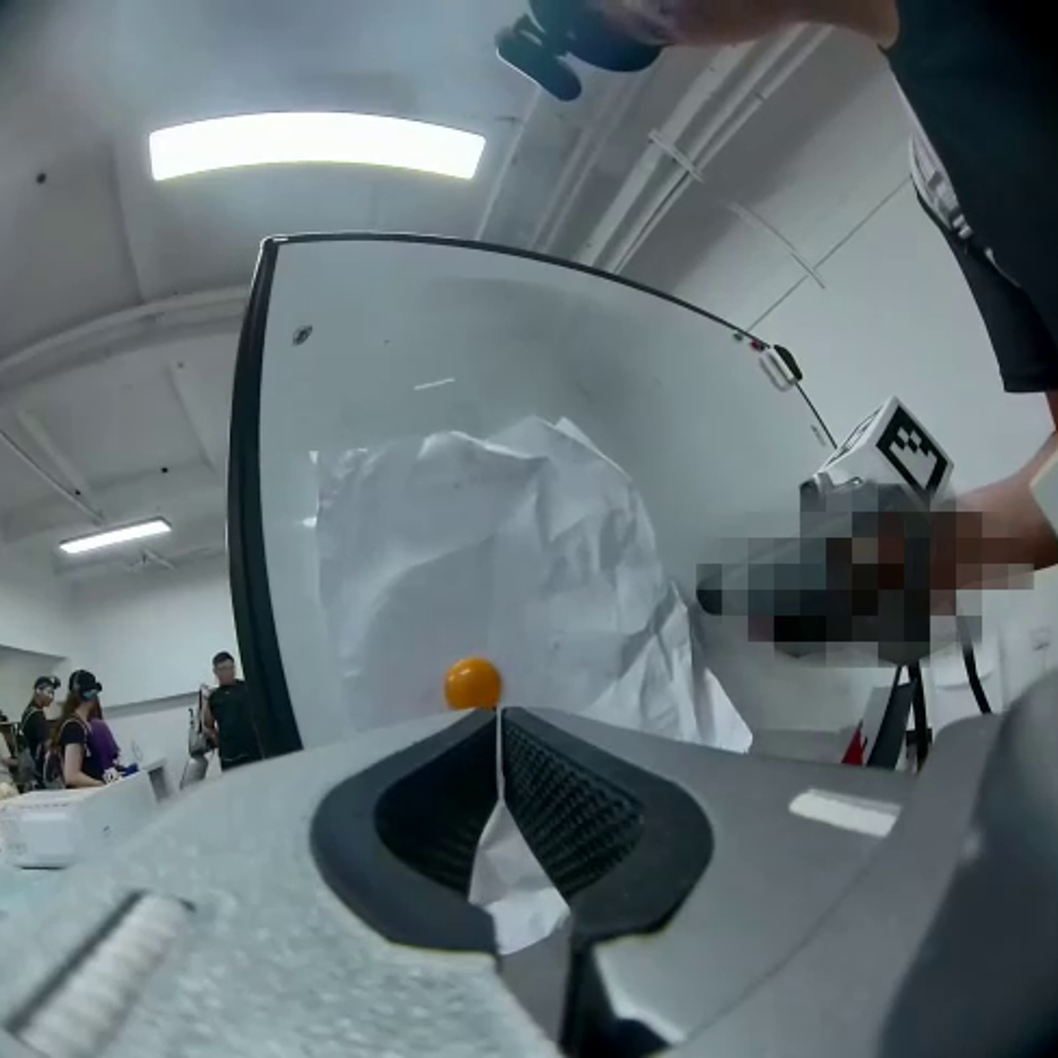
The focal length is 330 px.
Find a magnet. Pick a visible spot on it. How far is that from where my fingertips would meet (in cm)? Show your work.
Where the fingertips would meet: at (519, 699), depth ~ 11.0 cm
Magnet: at (475, 686), depth ~ 16.0 cm
Forward = object depth - fingertip depth = 16.0 - 11.0 = 5.0 cm
Right of the fingertips ~ -1.9 cm
Down from the fingertips ~ 1.7 cm
Distance = sqrt(forward**2 + right**2 + down**2) = sqrt(5.0**2 + (-1.9)**2 + 1.7**2) = 5.6 cm
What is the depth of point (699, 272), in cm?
121.6
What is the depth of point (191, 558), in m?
2.291
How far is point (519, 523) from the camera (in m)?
0.208
